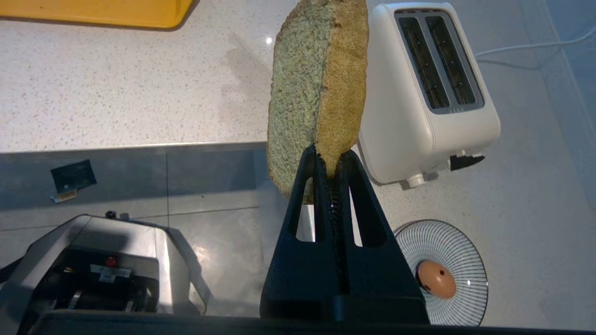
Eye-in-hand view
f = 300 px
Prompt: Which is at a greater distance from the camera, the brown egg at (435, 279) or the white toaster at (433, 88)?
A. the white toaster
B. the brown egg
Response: B

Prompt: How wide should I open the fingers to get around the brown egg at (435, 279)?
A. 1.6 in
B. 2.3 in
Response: A

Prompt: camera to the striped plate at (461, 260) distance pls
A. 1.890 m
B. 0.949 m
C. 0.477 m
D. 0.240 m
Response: C

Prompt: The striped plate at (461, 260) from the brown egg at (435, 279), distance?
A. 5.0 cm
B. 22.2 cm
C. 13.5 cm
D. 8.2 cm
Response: D

